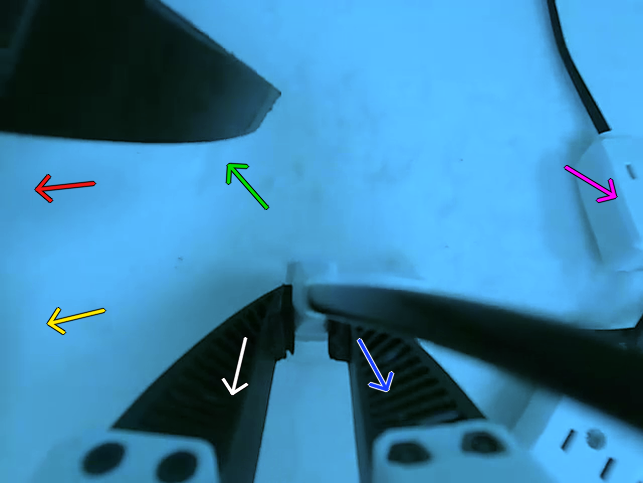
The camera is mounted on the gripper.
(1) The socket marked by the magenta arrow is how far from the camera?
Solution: The socket marked by the magenta arrow sits about 15.8 cm away.
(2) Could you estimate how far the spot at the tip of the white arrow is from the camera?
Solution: Around 9.1 cm.
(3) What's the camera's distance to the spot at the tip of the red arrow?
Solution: Roughly 16.9 cm from the viewpoint.
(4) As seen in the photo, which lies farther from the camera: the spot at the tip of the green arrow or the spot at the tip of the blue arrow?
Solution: Probably the spot at the tip of the green arrow.
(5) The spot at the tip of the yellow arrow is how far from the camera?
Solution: 15.3 cm, roughly.
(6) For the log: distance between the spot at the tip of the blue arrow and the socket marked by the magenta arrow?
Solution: Estimated: 11.8 cm.
